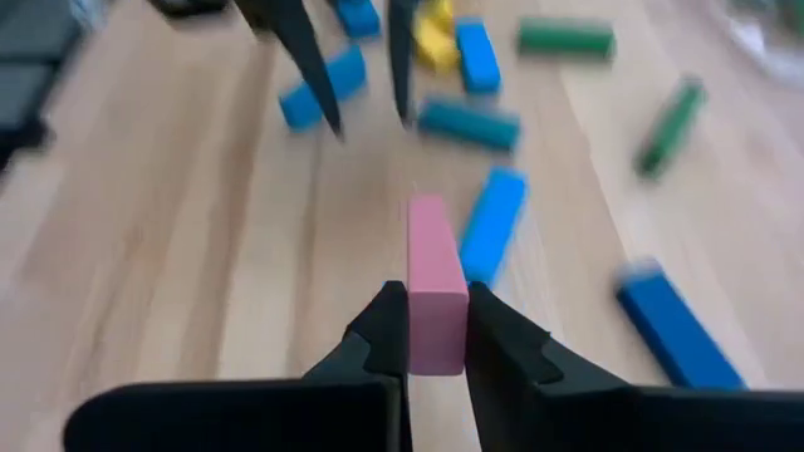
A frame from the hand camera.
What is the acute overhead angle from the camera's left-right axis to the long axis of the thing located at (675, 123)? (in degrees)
53
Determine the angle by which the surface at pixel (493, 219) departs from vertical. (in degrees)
90
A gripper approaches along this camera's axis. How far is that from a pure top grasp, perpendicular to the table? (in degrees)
31
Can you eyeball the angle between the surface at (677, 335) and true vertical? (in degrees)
88
